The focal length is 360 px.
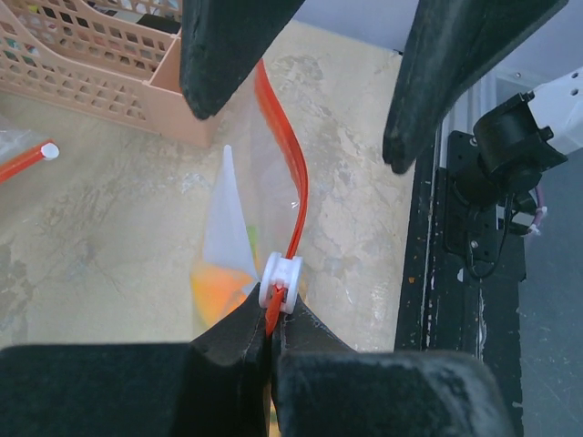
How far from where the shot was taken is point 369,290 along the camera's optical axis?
1.371ft

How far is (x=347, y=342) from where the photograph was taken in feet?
1.273

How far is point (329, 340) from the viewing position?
81mm

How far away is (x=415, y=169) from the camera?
1.653 feet

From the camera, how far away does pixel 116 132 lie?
0.452 m

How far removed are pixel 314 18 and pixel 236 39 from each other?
60.9 centimetres

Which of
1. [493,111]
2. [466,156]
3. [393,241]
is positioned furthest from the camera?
[466,156]

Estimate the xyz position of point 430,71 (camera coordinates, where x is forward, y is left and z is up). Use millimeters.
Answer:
(64, -24, 27)

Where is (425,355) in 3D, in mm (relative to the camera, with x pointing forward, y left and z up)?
(33, -12, -12)

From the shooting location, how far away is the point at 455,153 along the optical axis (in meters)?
0.517

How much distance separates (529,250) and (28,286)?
0.597m

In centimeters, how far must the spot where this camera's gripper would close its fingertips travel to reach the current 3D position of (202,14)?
9.9

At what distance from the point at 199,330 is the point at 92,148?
0.264 metres

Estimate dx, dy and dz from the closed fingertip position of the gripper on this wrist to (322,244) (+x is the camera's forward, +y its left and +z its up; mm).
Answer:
(285, -40, -3)

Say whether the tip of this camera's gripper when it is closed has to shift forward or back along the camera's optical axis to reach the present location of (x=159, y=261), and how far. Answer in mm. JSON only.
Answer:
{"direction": "forward", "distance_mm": 244}

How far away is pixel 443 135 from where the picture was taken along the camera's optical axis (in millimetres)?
537

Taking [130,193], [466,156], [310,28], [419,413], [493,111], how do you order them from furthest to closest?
[310,28] > [466,156] > [130,193] > [493,111] > [419,413]

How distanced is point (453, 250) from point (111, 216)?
41.6cm

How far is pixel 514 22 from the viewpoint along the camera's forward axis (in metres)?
0.085

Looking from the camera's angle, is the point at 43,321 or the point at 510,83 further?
the point at 510,83

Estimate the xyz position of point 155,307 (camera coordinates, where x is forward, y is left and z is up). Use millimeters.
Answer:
(372, 148, -90)

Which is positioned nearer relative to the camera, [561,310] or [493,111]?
[493,111]

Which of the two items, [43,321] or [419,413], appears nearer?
[419,413]

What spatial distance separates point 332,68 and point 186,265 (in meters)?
0.383

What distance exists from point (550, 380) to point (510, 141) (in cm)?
27.4

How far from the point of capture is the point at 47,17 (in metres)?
0.431

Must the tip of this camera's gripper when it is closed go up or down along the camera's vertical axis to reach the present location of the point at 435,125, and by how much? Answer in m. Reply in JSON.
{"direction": "up", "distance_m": 0.045}
